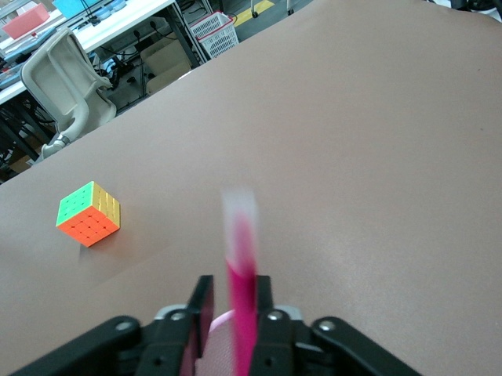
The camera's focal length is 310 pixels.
[INFO] the cube located at (89, 211) measured width: 3 in
[INFO] the cube located at (89, 211) observed depth: 16 in
[INFO] the pink marker located at (239, 205) camera depth: 15 in
